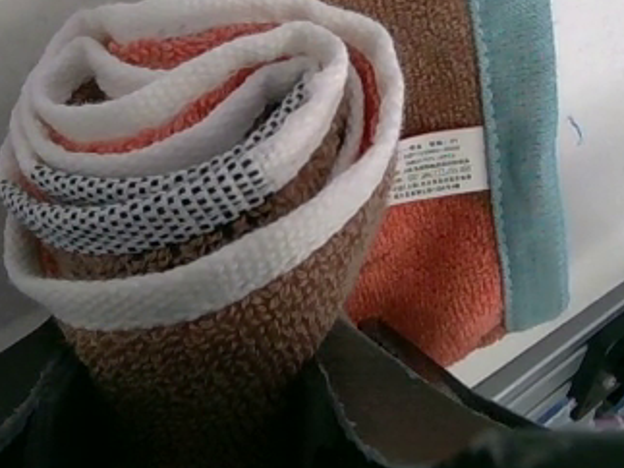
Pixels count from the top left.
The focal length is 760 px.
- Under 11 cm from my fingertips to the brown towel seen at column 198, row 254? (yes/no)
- Yes.
